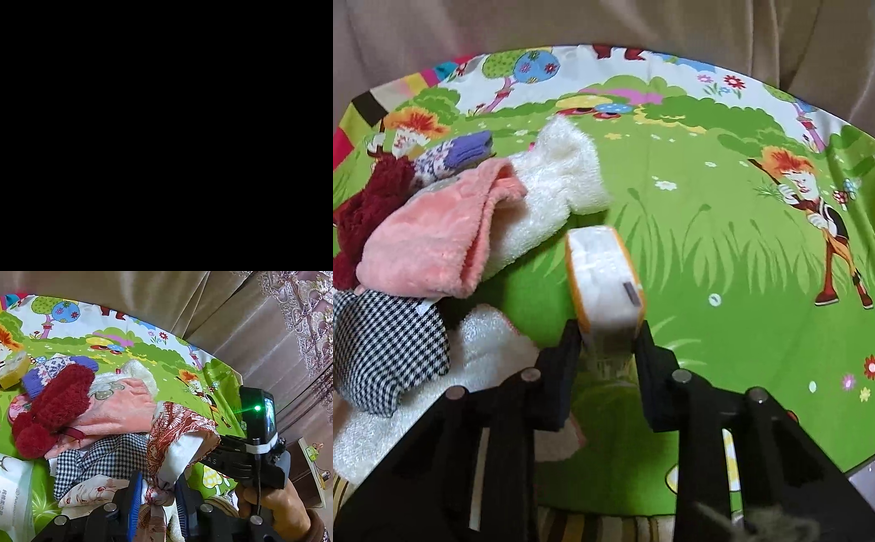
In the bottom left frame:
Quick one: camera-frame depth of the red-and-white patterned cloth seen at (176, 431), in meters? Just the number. 0.112
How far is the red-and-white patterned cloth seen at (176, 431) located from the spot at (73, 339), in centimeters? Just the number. 43.4
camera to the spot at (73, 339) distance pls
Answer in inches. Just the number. 15.3
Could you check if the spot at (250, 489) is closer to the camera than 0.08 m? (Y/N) N
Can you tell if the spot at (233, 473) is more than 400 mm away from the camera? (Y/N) N
